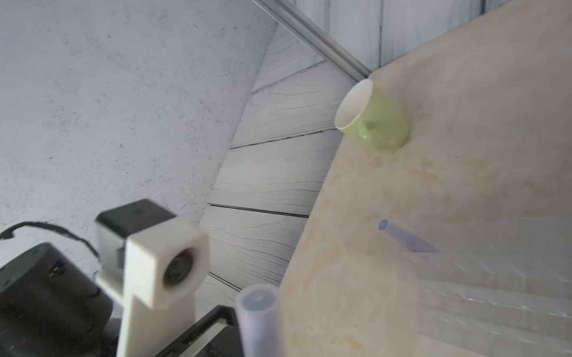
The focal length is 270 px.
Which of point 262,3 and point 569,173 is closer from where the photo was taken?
point 569,173

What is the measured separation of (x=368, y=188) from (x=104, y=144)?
19.34 inches

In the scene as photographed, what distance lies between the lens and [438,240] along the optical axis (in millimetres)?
332

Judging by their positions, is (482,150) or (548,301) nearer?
(548,301)

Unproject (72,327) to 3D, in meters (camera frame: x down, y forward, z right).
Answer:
(0.081, 0.144, -0.125)

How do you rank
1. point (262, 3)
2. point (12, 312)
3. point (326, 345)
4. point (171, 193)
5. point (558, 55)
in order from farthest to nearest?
point (262, 3)
point (171, 193)
point (326, 345)
point (558, 55)
point (12, 312)

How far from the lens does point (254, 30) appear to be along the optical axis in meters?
0.634

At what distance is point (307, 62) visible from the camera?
0.672 metres

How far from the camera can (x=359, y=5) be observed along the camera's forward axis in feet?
1.831

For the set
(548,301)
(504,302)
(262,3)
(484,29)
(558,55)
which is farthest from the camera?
(262,3)

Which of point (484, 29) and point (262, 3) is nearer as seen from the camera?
point (484, 29)

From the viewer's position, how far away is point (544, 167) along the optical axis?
280 millimetres

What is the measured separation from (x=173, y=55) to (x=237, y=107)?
0.153 metres

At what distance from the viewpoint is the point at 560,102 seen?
0.299m

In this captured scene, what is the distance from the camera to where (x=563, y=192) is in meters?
0.258

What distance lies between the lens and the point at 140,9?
0.542 metres

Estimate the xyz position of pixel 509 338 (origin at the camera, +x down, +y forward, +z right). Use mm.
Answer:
(131, 233, 195)

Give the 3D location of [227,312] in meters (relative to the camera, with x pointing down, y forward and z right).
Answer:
(0.080, 0.165, -0.038)

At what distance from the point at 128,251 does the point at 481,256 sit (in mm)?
323

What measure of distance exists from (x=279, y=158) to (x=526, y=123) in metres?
0.432

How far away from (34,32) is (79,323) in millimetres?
536

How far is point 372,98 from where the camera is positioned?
423mm

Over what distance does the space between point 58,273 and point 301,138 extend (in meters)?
0.566
